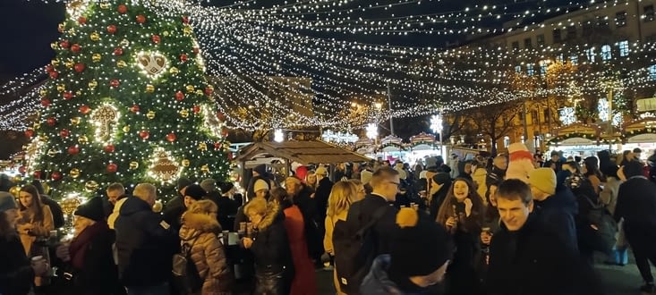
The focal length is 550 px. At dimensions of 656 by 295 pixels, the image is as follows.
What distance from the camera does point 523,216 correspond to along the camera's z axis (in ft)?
11.3

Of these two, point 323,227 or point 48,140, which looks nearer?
point 323,227

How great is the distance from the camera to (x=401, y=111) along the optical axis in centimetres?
4600

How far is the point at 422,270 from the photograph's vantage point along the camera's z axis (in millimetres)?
2531

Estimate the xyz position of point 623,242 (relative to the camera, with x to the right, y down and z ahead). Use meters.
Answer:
(4.16, 1.34, 7.68)

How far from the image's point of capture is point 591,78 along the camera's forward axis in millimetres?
38625

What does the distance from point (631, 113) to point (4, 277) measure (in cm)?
4424

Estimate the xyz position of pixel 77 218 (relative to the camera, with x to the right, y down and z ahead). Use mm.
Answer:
(-2356, 669, 5125)

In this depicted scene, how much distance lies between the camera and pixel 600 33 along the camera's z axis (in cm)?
4212

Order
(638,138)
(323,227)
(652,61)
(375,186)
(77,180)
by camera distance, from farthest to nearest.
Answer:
1. (652,61)
2. (638,138)
3. (77,180)
4. (323,227)
5. (375,186)

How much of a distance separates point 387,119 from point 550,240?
49.7m

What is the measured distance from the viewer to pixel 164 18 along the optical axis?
41.0 ft

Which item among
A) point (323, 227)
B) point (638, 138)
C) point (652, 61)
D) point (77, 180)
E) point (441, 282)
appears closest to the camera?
point (441, 282)

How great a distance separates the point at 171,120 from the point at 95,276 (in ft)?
24.9

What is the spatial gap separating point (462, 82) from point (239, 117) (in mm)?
19004

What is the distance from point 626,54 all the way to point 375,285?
145 feet

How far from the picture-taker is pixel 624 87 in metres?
37.1

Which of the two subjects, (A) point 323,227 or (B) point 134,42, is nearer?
(A) point 323,227

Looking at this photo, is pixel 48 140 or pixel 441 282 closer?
pixel 441 282

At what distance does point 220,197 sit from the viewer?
8.23 metres

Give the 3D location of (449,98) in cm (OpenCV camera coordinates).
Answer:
(1019, -408, 4566)

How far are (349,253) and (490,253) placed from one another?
137 cm

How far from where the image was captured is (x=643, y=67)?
120 feet
